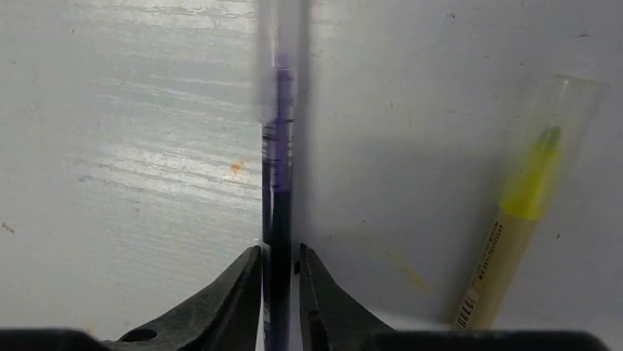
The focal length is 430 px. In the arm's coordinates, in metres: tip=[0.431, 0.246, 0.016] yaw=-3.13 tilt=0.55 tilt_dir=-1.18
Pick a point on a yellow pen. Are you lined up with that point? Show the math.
Yellow pen: at (569, 99)
Going straight down, the gripper lands at: (278, 258)
Gap right in the picture ≈ 0.082 m
Gap up in the picture ≈ 0.057 m
Picture right, in the arm's axes = (cos(yaw), sin(yaw)) = (cos(-3.13), sin(-3.13)) = (-1.000, -0.012)
Picture up, in the arm's axes = (-sin(yaw), cos(yaw)) = (0.012, -1.000)
Move = gap right · picture right + gap up · picture up = 0.082 · (-1.000, -0.012) + 0.057 · (0.012, -1.000) = (-0.081, -0.058) m
New position = tip + move = (0.431, 0.246) + (-0.081, -0.058) = (0.350, 0.188) m
Length of the move = √((-0.081)² + (-0.058)²) = 0.100 m
Lined up (within 0.02 m)? 0.100 ≥ 0.02, so no
